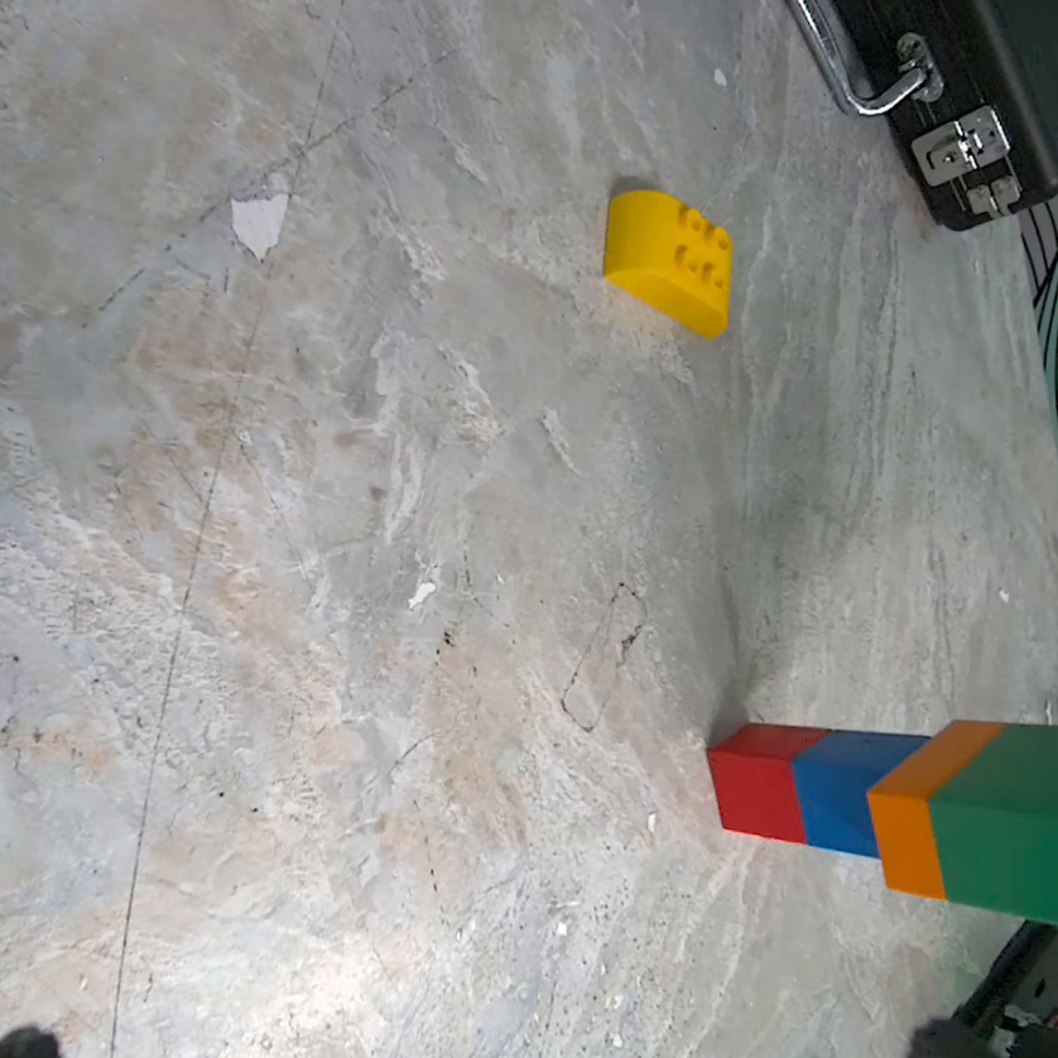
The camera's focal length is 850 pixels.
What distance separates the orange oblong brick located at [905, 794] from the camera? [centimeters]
Depth: 26.8 cm.
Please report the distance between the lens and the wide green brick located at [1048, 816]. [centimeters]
Roughly 23.8 cm from the viewpoint.
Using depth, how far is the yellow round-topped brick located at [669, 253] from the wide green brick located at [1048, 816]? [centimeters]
Best guess: 21.6 cm.
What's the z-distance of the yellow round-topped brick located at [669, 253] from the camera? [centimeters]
Depth: 32.5 cm.
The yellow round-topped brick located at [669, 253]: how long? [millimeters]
Roughly 54 mm.
